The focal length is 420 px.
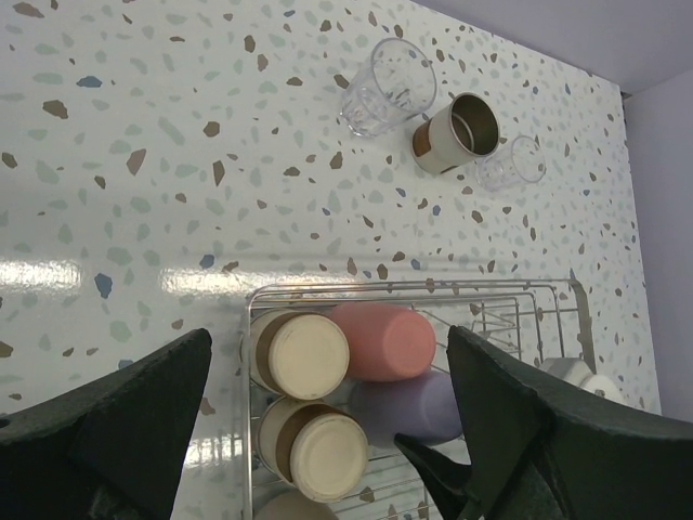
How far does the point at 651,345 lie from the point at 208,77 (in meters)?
0.819

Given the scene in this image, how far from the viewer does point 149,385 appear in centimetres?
10.1

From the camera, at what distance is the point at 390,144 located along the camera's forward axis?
52.8 cm

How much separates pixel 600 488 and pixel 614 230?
801mm

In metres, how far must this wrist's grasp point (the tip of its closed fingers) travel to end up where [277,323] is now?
0.187

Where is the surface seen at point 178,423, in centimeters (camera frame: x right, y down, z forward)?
(-4.9, 4.5, 11.7)

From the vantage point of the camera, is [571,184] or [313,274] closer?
[313,274]

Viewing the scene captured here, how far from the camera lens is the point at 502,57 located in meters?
0.656

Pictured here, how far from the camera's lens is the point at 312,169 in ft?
1.545

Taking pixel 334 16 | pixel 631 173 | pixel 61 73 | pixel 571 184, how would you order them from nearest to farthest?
pixel 61 73, pixel 334 16, pixel 571 184, pixel 631 173

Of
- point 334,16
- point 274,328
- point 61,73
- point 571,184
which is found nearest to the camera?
point 274,328

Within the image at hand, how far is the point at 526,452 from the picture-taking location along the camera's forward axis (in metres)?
0.085

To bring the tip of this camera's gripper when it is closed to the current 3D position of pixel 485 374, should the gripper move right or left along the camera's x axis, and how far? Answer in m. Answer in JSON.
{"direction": "right", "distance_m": 0.042}

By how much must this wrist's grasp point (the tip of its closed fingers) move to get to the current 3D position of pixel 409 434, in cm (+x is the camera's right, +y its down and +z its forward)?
(5.4, 11.6, 19.6)

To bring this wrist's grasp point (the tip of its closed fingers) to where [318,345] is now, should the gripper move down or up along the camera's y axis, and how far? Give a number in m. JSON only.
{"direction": "down", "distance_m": 0.038}

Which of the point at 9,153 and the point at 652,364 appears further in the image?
the point at 652,364

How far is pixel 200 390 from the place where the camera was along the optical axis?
0.137 m

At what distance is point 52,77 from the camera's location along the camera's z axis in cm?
36.4

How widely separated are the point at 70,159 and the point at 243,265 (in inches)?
6.84

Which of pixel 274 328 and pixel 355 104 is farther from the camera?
pixel 355 104

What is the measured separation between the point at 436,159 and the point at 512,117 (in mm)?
217

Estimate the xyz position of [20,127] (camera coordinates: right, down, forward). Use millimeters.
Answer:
(-278, -113, 347)

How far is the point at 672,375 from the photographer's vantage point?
29.43 inches

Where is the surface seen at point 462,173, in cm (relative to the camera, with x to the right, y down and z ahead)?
(15.0, -12.3, 57.9)

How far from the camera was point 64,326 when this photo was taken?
34.3 cm

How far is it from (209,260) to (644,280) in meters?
0.760

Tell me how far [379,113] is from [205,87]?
0.594ft
